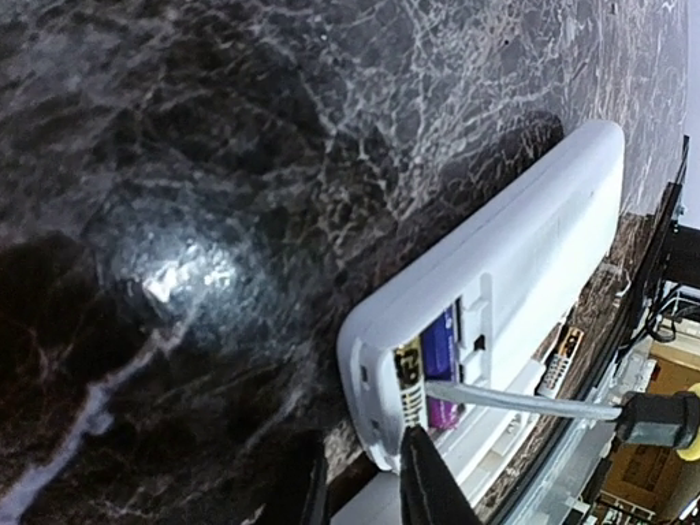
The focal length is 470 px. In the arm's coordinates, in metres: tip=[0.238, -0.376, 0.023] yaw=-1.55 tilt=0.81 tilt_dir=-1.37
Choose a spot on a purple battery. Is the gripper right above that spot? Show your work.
Purple battery: at (438, 339)
Where the gripper would land: (336, 427)
Error right in the image: about 0.017 m
Error up in the image: about 0.022 m
Image right, in the arm's axes = (cos(yaw), sin(yaw)) = (cos(-1.55), sin(-1.55)) = (0.021, -1.000)
Image up, in the arm's axes = (-sin(yaw), cos(yaw)) = (1.000, 0.021)
Move = error right * image right + error up * image up = 0.017 * (0.021, -1.000) + 0.022 * (1.000, 0.021) = (0.022, -0.017) m
Target = tip + move = (0.238, -0.376) + (0.022, -0.017) = (0.260, -0.393) m
Distance to move = sqrt(0.022^2 + (-0.017)^2) = 0.028 m
Lined up (within 0.02 m)? 0.028 >= 0.02, so no
